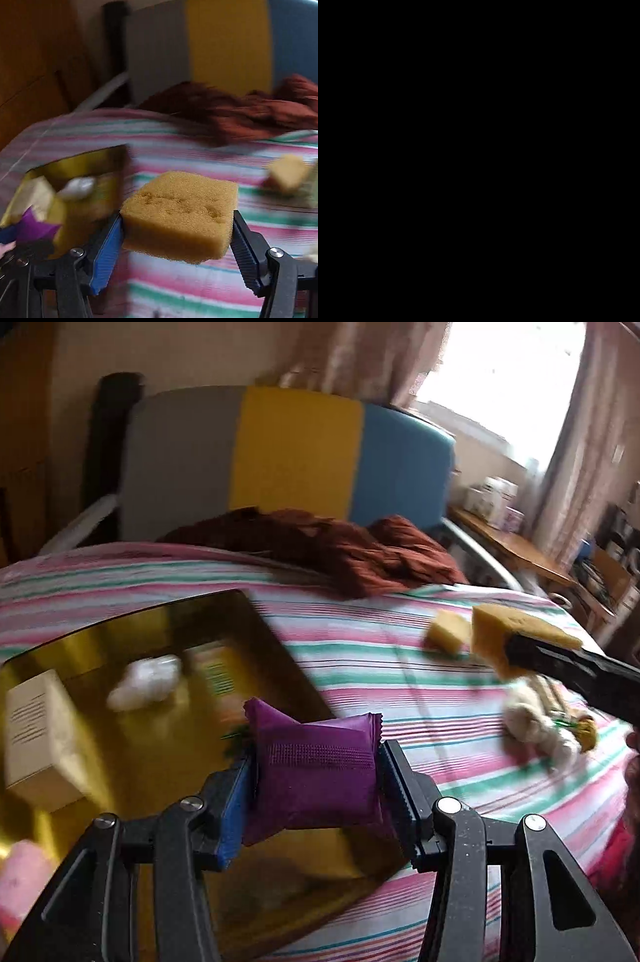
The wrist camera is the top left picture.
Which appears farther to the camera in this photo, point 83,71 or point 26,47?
point 83,71

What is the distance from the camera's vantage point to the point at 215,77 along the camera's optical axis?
0.841 metres

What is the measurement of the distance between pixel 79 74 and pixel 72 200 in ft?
4.145

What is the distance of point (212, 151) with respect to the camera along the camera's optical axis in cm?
36.2

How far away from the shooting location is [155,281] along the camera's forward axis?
0.682 ft

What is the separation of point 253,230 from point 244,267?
18.4 centimetres

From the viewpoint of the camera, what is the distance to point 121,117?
22.01 inches

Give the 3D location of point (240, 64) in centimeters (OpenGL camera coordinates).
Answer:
(36.0, 42.8, -75.6)

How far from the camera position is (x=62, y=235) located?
29.5 cm

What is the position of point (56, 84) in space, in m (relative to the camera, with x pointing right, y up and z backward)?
(-0.695, 0.495, -1.125)

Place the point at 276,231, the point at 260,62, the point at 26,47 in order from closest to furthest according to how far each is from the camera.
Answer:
the point at 276,231
the point at 260,62
the point at 26,47

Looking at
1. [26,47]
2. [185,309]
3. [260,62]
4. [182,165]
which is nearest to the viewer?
[185,309]

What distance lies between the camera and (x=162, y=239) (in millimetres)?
102

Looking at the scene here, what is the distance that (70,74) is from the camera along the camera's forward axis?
3.971 feet

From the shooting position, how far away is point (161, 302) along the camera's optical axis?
0.607 ft

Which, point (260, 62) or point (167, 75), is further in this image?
point (167, 75)

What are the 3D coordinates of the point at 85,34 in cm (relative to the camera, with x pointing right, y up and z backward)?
(-59.1, 96.1, -122.7)

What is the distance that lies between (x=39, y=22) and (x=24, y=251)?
1381 millimetres

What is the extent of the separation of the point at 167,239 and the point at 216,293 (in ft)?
0.491

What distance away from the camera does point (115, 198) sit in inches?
11.88

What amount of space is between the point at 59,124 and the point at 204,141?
569 mm

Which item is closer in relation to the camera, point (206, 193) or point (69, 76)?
point (206, 193)

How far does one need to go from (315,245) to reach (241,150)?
225mm
